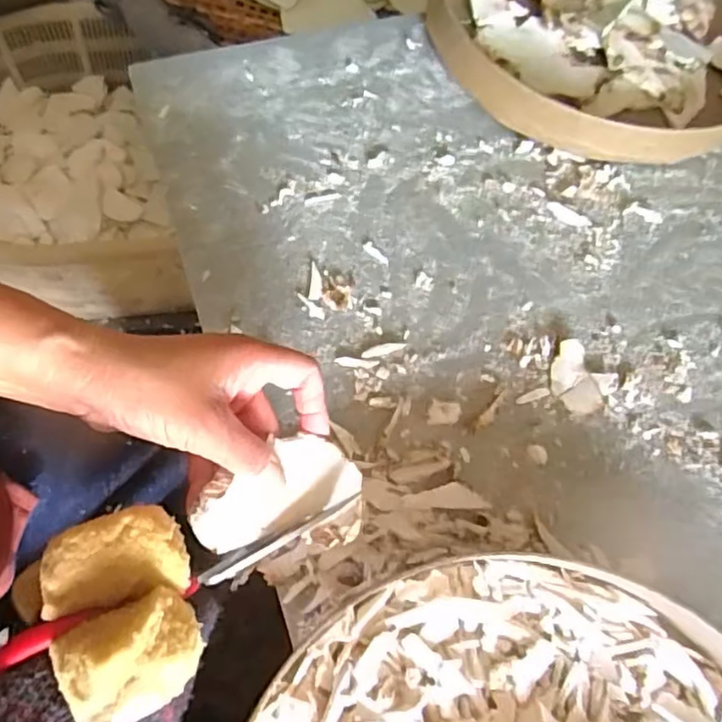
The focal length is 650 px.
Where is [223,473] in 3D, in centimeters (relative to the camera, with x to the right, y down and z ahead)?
(-7.0, 5.7, 32.2)

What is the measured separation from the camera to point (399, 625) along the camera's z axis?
0.34 meters

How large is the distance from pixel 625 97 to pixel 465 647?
0.43 metres

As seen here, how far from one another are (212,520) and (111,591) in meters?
0.07

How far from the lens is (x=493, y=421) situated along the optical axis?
0.43 meters

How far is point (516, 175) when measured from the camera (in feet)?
1.68

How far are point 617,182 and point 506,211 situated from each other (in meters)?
0.10

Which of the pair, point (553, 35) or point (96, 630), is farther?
point (553, 35)

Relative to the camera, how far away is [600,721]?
35.5cm

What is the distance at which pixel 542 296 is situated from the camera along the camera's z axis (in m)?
0.47

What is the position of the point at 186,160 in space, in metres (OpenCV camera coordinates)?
(-0.136, -0.156, 0.485)

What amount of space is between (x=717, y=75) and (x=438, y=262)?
30.7 cm

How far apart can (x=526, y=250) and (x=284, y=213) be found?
18.0cm

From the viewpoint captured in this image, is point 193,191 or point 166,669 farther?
point 193,191

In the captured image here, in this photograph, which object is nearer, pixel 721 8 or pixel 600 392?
pixel 600 392

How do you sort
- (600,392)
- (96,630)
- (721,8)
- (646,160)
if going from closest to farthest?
1. (96,630)
2. (600,392)
3. (646,160)
4. (721,8)

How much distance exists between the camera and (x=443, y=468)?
1.339 ft

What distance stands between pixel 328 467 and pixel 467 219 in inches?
9.41

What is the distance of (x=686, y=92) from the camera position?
54.4cm

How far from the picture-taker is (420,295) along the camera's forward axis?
18.08 inches

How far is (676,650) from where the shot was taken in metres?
0.37

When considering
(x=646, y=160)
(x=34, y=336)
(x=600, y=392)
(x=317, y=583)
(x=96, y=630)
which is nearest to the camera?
(x=96, y=630)

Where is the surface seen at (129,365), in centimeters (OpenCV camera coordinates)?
(-10.4, 0.2, 28.2)
